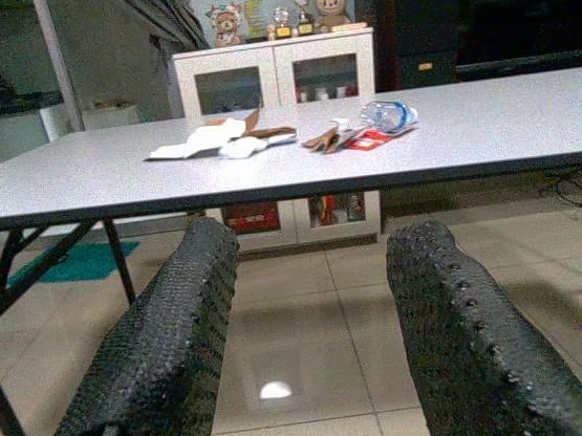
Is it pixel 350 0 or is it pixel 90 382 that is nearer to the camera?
pixel 90 382

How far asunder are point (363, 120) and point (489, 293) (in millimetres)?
654

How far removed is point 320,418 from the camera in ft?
3.308

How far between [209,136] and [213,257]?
692mm

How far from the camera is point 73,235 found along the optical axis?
1.062 m

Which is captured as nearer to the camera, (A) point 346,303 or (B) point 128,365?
(B) point 128,365

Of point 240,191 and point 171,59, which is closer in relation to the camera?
point 240,191

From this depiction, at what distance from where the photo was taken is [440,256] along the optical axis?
8.1 cm

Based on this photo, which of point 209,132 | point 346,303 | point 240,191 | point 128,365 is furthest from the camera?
point 346,303

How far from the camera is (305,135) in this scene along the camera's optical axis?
0.786 meters

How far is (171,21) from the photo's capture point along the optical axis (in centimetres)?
162.9

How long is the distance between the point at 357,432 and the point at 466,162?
0.695 m

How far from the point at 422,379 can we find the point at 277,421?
1.040 meters

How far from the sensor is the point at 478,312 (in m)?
0.067

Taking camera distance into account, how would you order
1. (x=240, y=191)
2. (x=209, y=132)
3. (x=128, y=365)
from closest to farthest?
1. (x=128, y=365)
2. (x=240, y=191)
3. (x=209, y=132)

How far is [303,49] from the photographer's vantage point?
1.443 metres

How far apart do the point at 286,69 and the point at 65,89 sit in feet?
3.248

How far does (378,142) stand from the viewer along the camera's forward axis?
26.87 inches

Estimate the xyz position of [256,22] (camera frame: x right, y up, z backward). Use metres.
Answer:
(-0.138, 0.772, -1.629)

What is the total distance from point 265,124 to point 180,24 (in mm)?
997

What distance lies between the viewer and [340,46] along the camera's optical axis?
1441mm

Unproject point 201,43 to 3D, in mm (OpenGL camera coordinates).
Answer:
(-365, 711, -1680)

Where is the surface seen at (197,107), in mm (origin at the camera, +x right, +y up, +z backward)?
(-336, 397, -1489)
